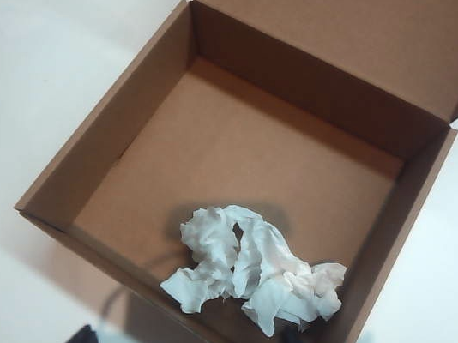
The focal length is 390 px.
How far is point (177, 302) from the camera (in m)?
0.264
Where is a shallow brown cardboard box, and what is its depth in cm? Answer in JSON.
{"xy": [301, 103], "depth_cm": 30.8}
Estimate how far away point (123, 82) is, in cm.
26.2
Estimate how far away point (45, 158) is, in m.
0.312
